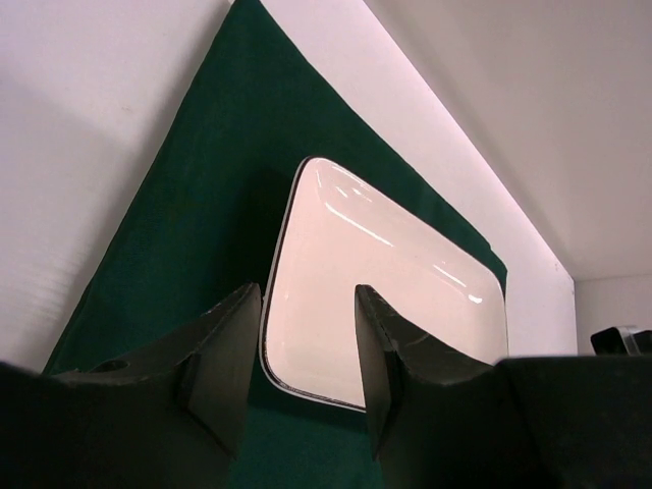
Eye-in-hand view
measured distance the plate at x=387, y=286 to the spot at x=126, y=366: 28 cm.
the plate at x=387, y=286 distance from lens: 34 cm.
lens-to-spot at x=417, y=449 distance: 7 cm.
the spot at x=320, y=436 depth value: 27 cm.
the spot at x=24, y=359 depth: 17 cm.
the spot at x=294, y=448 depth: 26 cm.
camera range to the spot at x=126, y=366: 7 cm.
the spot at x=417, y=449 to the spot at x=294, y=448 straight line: 22 cm.
